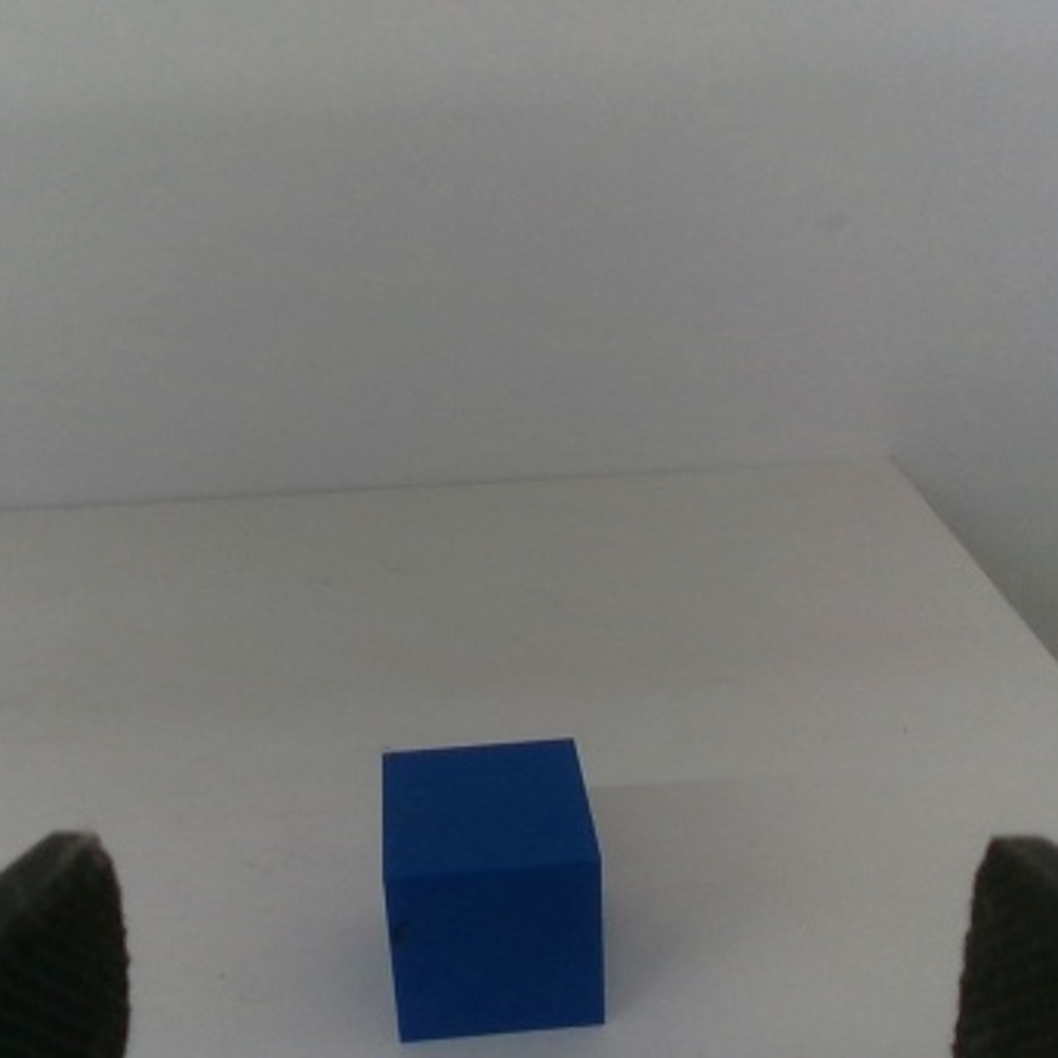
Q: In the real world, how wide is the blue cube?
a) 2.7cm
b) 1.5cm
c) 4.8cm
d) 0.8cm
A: c
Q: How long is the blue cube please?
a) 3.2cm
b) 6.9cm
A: b
